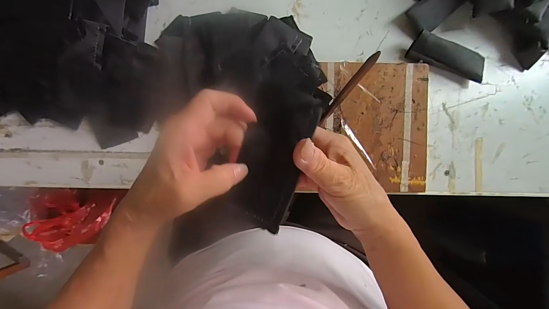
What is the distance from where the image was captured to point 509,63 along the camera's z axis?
371mm

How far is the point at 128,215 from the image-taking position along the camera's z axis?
20.6 centimetres

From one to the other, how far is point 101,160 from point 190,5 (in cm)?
25.7

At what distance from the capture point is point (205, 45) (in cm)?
35.5

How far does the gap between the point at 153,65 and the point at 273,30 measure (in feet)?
0.57

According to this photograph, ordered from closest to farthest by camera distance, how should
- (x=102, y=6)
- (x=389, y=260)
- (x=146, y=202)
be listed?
(x=146, y=202) < (x=389, y=260) < (x=102, y=6)

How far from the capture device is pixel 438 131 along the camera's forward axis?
370 mm

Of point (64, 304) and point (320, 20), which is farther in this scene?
point (320, 20)

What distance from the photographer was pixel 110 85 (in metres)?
0.35

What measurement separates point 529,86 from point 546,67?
0.04m

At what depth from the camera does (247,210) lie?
0.726 feet

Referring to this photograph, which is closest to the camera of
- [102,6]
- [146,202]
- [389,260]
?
[146,202]

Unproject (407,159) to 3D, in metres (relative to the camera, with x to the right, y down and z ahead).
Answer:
(0.183, 0.007, 0.360)

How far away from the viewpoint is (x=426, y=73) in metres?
0.36

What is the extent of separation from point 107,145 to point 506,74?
580mm

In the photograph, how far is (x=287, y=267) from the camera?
0.30 m

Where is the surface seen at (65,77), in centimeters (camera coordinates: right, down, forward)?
(-27.4, -10.0, 34.2)

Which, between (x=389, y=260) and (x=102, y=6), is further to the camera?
(x=102, y=6)

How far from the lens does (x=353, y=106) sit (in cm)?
36.1

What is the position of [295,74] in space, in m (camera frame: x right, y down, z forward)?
(0.027, -0.103, 0.336)

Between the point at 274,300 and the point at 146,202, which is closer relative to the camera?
the point at 146,202

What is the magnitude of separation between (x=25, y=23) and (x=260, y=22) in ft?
0.96
